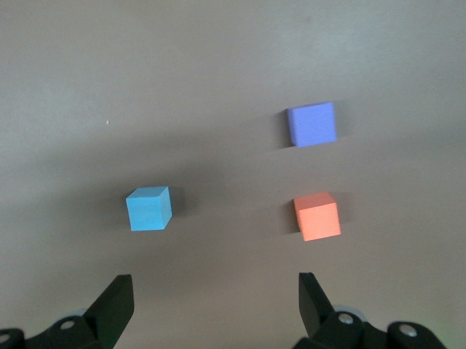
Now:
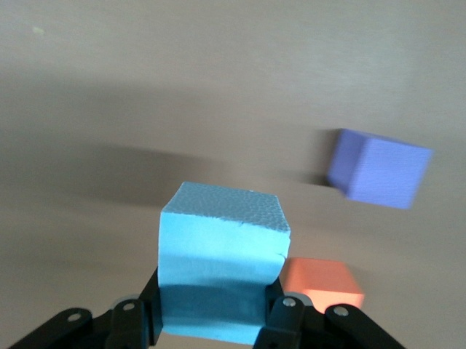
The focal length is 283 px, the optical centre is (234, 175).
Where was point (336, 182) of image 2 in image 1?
[293, 143]
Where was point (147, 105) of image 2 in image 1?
[173, 138]
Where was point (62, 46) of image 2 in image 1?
[121, 124]
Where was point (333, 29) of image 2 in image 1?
[257, 57]
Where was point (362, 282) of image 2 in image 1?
[347, 200]
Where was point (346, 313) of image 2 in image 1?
on the gripper
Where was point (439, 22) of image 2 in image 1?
[315, 29]
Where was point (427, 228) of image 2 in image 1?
[372, 149]
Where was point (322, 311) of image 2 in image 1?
[316, 221]
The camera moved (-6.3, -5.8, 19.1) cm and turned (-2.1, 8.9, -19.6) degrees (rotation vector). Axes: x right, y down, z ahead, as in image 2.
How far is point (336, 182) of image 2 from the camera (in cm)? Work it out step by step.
Same point in image 1: (293, 143)
Lens distortion: small
Without the rotation = (293, 143) rotated by (2.1, -8.9, 19.6) degrees = (258, 147)
Parallax in x = 258 - 336 = -78 px
Pixels from centre = 258 - 234 = 24 px
Depth = (focal length * move right - pixels from centre * move ahead) / parallax = (283 * (-6.3) - 24 * 19.1) / (-78) = (-1782.9 - 458.4) / (-78) = -2241.3 / (-78) = 28.7 cm
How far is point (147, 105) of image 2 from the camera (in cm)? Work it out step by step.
Same point in image 1: (173, 138)
Lens distortion: small
Without the rotation = (173, 138) rotated by (2.1, -8.9, 19.6) degrees = (144, 99)
Parallax in y = 99 - 105 = -6 px, too small to triangulate
Estimated depth ~ 28.9 cm
